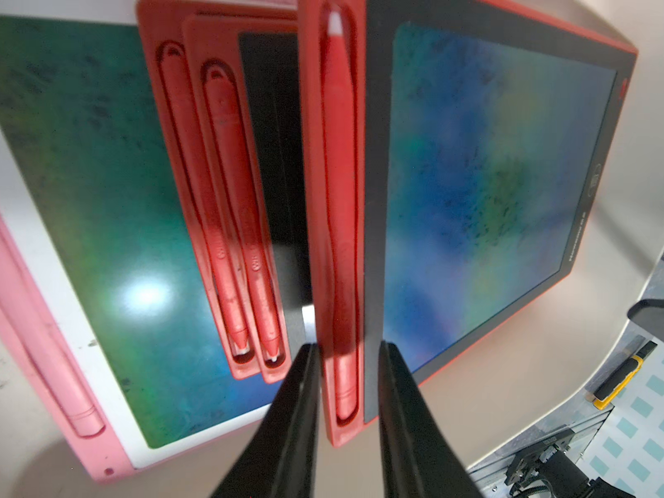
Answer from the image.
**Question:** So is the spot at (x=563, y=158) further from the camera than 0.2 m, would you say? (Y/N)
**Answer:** N

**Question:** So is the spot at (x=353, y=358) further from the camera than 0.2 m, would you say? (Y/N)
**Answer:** N

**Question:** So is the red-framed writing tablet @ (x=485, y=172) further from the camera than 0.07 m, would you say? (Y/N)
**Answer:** Y

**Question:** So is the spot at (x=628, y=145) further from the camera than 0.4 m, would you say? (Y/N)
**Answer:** N

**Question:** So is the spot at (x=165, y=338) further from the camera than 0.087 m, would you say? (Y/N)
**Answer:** Y

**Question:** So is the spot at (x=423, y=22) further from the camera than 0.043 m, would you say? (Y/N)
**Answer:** Y

